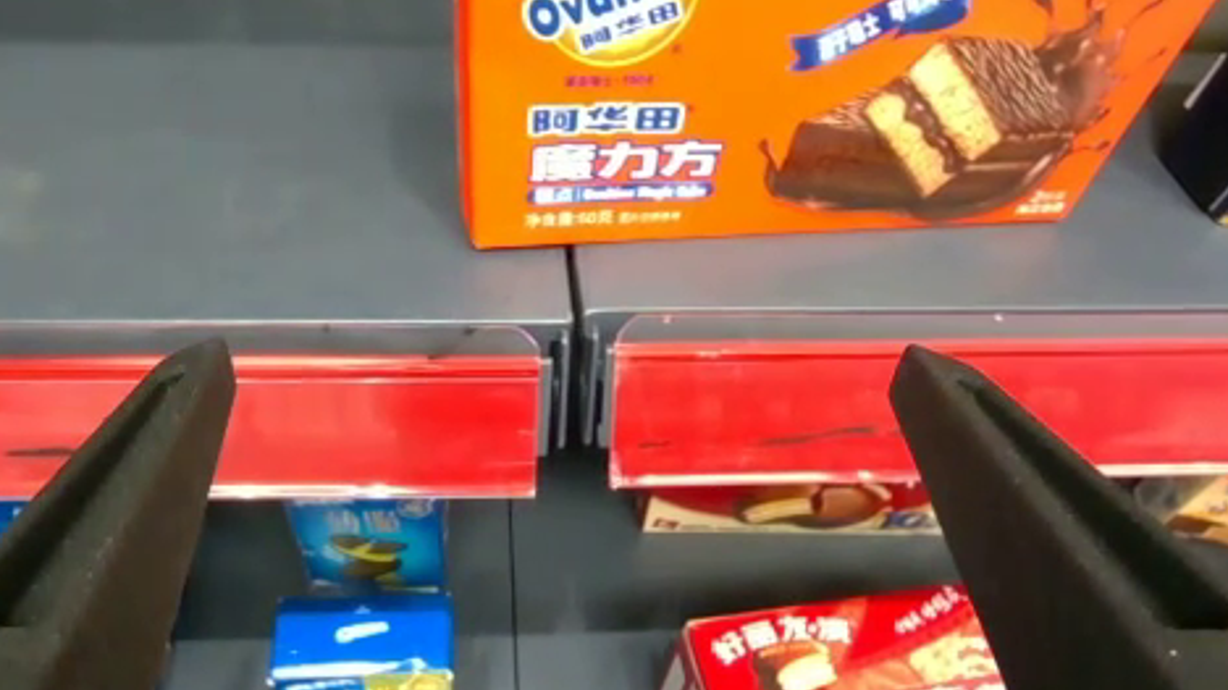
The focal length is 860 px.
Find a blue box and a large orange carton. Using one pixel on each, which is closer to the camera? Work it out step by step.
Blue box: pixel (360, 672), depth ≈ 44.8 cm
Large orange carton: pixel (801, 82), depth ≈ 20.7 cm
Compare the depths: 20.7 < 44.8
Closer to the camera: large orange carton
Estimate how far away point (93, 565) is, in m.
0.08
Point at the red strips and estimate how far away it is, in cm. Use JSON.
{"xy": [329, 423], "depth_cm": 22.4}
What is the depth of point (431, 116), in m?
0.28
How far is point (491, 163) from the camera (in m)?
0.22
